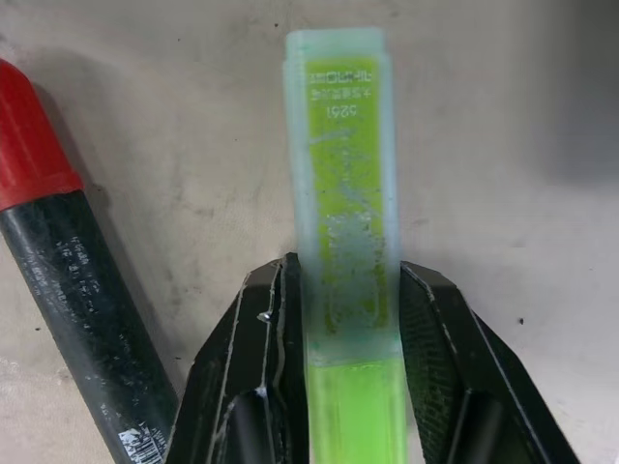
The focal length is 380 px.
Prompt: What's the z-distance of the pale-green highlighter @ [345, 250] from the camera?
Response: Around 3.4 inches

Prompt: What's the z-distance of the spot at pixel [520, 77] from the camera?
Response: Around 4.0 inches

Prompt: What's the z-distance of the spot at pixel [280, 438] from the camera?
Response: Around 2.4 inches

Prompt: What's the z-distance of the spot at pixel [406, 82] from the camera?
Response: Around 3.9 inches

